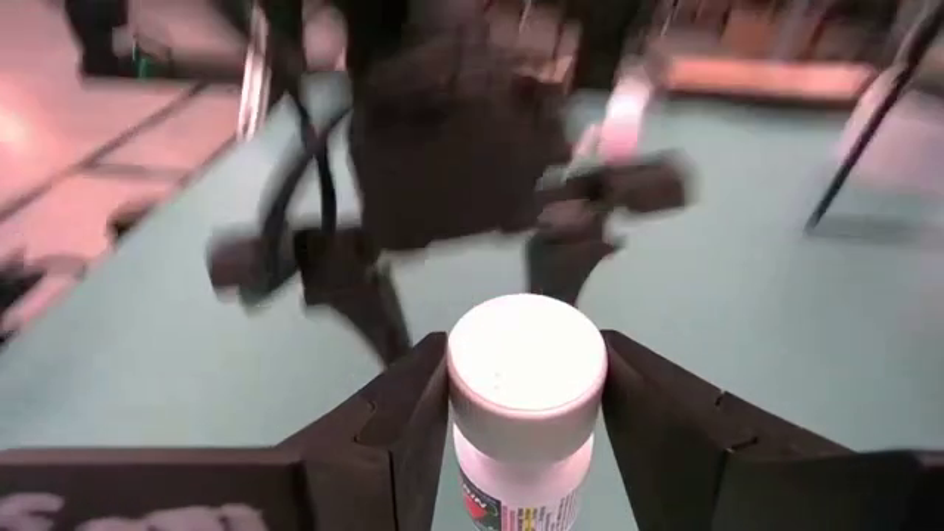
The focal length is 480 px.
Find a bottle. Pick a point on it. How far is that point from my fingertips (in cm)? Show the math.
Where the fingertips would meet: at (520, 348), depth ≈ 10.9 cm
Bottle: at (525, 359), depth ≈ 9.3 cm
Ahead = object depth - fingertip depth = 9.3 - 10.9 = -1.6 cm
Right of the fingertips ≈ 0.0 cm
Down from the fingertips ≈ -0.1 cm
Total distance = sqrt(ahead^2 + right^2 + down^2) = sqrt((-1.6)^2 + 0.0^2 + (-0.1)^2) = 1.6 cm
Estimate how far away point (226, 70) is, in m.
0.587
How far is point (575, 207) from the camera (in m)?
0.187
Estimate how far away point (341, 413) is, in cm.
6.7
